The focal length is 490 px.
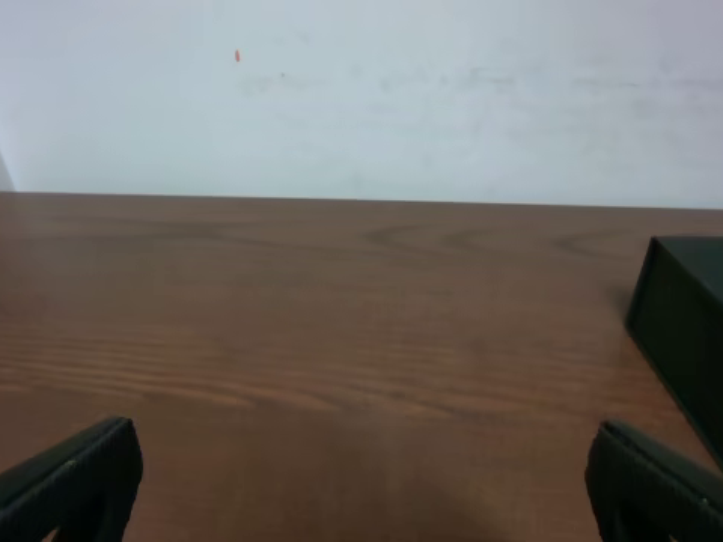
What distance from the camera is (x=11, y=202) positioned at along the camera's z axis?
632mm

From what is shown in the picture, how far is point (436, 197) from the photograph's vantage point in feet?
2.05

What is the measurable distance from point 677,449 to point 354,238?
1.117ft

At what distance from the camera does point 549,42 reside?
0.52 m

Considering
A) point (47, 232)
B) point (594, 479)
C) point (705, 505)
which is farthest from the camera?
point (47, 232)

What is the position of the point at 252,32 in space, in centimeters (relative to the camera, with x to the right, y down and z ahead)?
(-12.3, -26.8, 54.7)

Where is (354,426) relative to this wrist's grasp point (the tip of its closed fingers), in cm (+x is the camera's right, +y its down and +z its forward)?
(-0.3, 6.4, 21.2)

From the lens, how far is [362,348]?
37.2cm

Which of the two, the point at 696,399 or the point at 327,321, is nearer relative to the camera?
the point at 696,399

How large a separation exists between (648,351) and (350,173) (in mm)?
391

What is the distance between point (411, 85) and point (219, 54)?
0.23 m

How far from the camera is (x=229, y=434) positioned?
30.3 centimetres

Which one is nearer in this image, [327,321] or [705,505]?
[705,505]

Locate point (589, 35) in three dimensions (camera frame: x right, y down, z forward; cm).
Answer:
(24.2, -25.0, 51.6)

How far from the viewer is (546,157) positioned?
0.58 m

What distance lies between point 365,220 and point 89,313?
11.66 inches

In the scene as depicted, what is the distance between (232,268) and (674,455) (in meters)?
0.44

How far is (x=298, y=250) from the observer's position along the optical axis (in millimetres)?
507

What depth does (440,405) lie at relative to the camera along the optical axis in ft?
1.05

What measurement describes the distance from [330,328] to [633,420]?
0.723ft

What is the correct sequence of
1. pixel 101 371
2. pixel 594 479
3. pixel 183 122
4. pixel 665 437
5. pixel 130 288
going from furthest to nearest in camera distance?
pixel 183 122
pixel 130 288
pixel 101 371
pixel 665 437
pixel 594 479

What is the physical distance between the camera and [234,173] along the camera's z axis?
0.64 m

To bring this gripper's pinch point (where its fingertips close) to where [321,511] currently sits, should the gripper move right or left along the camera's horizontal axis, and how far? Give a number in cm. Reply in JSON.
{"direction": "left", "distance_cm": 2.0}

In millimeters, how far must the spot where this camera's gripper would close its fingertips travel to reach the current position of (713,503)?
57

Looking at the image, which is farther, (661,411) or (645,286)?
(645,286)

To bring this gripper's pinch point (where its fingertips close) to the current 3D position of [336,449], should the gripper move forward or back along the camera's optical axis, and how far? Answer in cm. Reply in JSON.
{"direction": "forward", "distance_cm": 19.8}

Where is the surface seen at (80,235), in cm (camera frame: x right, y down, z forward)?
(-31.6, -4.0, 54.6)
